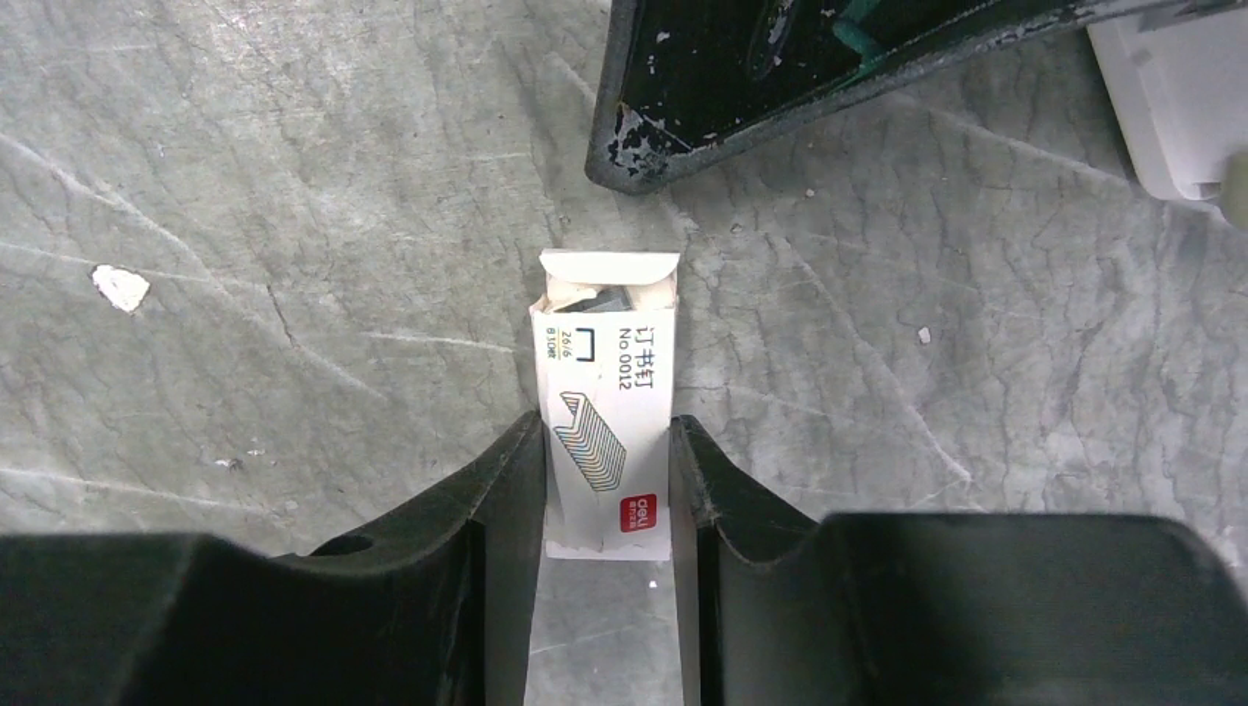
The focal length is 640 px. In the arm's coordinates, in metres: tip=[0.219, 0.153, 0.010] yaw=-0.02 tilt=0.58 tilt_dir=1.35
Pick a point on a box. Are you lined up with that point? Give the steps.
Box: pixel (604, 312)
Where the gripper would land: (610, 429)
Gap right in the picture ≈ -0.003 m
Gap up in the picture ≈ 0.031 m
Picture right, in the arm's axes = (cos(yaw), sin(yaw)) = (cos(-0.02), sin(-0.02)) = (1.000, -0.020)
Picture up, in the arm's axes = (-sin(yaw), cos(yaw)) = (0.020, 1.000)
Move = gap right × picture right + gap up × picture up = -0.003 × (1.000, -0.020) + 0.031 × (0.020, 1.000) = (-0.002, 0.031) m
New position = tip + move = (0.219, 0.153) + (-0.002, 0.031) = (0.217, 0.184) m
Length of the move = √((-0.002)² + 0.031²) = 0.031 m
Lined up (within 0.02 m)? 0.031 ≥ 0.02, so no
